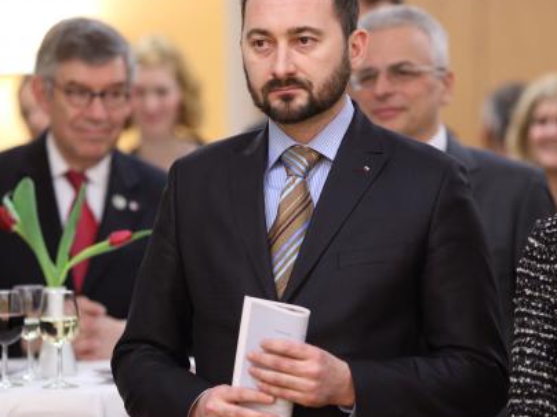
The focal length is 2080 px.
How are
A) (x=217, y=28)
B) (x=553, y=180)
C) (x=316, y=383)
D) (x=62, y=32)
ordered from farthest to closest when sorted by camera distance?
(x=217, y=28), (x=553, y=180), (x=62, y=32), (x=316, y=383)

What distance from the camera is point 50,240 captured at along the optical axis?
6239 mm

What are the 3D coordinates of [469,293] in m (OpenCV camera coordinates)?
(0.36, 0.16, 3.95)

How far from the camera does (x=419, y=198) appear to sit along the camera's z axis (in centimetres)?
397

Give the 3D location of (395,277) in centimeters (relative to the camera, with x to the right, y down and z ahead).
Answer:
(22, 13, 389)

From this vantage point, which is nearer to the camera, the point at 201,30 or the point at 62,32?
the point at 62,32

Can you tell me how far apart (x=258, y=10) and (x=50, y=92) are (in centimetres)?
255

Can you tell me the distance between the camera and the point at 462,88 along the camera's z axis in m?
12.3

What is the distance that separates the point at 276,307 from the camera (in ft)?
11.8

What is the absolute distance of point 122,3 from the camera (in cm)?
1120

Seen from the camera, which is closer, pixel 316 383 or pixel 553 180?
pixel 316 383

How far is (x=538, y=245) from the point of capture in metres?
4.26

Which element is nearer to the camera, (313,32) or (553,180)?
(313,32)

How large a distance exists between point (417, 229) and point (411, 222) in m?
0.02

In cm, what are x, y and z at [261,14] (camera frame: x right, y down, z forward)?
(-3, -37, 400)

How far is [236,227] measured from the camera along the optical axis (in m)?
4.00

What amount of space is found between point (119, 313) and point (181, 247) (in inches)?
84.4

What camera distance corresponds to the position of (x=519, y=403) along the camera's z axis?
13.6ft

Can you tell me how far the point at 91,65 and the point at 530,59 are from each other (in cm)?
629

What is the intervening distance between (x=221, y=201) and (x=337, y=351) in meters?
0.42

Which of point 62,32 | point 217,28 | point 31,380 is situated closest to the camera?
point 31,380

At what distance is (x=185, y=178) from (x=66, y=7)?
23.9 ft

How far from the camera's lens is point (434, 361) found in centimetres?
390
